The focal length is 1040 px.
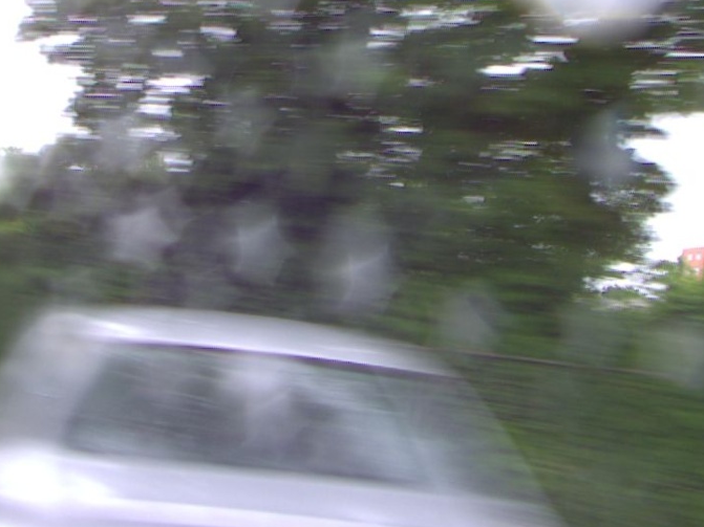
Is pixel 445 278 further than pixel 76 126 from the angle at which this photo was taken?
No

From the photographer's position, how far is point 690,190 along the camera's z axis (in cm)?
1062

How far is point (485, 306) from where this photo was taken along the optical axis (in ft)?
33.7

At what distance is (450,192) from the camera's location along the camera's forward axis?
9.01m

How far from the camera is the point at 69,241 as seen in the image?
10.7 m

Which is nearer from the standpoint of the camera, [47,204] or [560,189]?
[560,189]

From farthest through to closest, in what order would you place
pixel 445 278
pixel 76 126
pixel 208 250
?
pixel 76 126 > pixel 208 250 > pixel 445 278

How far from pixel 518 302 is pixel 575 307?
0.47m

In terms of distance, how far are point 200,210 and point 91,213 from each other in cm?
125

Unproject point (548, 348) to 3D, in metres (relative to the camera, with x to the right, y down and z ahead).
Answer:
(1.53, 0.66, 8.63)

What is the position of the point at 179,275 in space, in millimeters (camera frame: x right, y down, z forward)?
(-1720, 103, 10200)

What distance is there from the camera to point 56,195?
10790mm

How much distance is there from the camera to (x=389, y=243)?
9091mm

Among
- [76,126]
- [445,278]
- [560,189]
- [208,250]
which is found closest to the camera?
[560,189]

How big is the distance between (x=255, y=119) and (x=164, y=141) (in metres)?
1.60

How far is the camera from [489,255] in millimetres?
9116

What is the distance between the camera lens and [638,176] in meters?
9.40

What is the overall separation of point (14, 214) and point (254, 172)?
159 inches

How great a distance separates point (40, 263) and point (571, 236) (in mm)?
5250

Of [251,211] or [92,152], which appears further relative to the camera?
[92,152]

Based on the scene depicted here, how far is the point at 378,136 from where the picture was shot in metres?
9.90

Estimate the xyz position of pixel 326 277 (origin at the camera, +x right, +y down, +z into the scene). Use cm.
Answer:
(-24, 12, 922)

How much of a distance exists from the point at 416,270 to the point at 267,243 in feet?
5.45
